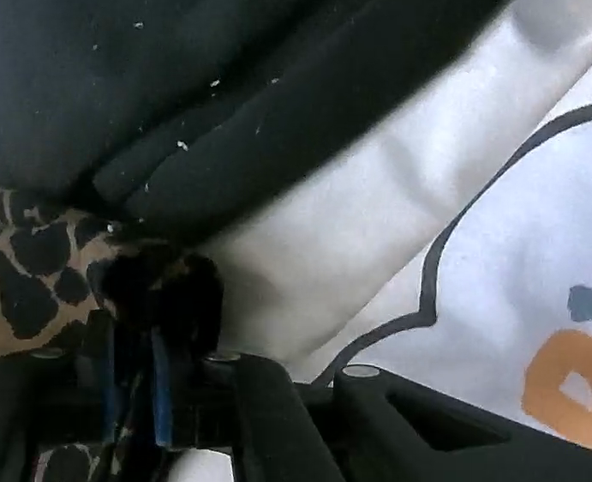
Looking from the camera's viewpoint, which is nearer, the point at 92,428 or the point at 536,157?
the point at 92,428

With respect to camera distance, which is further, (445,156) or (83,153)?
(83,153)

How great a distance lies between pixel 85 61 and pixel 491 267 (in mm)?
129

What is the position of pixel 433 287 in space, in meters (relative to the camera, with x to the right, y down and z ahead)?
(0.032, 0.011, 0.145)

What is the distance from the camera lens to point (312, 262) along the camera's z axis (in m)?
0.16

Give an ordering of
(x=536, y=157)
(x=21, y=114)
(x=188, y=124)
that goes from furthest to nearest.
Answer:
(x=21, y=114) → (x=188, y=124) → (x=536, y=157)

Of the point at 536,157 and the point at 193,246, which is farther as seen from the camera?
the point at 193,246

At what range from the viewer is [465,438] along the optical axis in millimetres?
79

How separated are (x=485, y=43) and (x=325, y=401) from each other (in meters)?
0.10

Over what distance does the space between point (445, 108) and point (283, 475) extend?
10.7 cm

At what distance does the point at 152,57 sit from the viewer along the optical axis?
16.8 centimetres

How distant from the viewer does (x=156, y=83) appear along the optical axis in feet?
0.55

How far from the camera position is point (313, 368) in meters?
0.15

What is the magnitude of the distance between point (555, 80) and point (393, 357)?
0.07 m

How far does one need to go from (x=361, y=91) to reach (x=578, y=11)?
6.0 centimetres

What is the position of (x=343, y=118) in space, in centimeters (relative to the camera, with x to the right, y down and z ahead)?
(1.2, -3.0, 15.6)

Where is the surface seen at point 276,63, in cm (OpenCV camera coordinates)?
(-0.4, -4.5, 16.0)

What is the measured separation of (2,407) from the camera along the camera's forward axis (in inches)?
2.90

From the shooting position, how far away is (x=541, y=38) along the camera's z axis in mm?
141

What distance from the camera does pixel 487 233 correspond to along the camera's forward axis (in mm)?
141

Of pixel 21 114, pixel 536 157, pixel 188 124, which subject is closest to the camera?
pixel 536 157

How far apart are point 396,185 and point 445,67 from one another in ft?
0.10

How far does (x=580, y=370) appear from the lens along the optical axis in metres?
0.13
